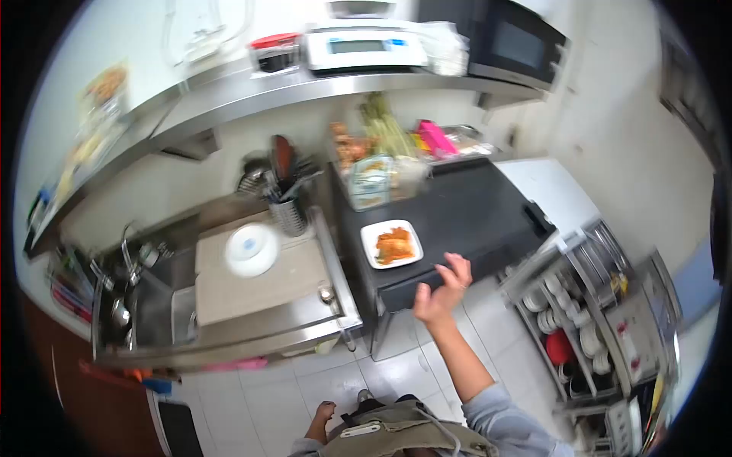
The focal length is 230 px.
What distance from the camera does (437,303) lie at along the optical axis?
353 millimetres

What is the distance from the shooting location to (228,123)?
0.623 m

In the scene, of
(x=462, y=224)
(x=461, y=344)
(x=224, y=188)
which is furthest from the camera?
(x=224, y=188)

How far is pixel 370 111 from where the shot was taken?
54.3cm

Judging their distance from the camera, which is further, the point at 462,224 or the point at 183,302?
the point at 183,302

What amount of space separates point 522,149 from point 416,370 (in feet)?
5.157

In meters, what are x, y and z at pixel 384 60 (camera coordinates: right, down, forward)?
(0.027, -0.344, 0.393)

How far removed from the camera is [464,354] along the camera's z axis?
1.204 feet

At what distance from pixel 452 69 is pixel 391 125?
21.1 centimetres

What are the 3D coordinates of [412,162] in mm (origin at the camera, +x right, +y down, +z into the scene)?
(90, -140, 496)

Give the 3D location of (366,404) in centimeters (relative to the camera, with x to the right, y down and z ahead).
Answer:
(-2.8, 100.3, 103.0)

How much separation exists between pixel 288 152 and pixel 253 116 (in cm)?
20.1

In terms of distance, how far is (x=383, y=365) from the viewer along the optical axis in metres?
1.214

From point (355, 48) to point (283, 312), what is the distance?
77.2cm

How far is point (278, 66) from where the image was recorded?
0.400m

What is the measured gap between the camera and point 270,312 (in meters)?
0.702

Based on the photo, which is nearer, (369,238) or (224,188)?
(369,238)

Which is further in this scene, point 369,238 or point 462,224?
point 462,224

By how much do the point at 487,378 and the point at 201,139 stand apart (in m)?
0.992

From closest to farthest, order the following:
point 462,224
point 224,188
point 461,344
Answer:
point 461,344 < point 462,224 < point 224,188

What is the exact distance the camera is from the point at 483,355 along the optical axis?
130.5cm

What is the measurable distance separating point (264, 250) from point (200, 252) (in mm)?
302

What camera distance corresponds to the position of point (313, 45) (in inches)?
13.64
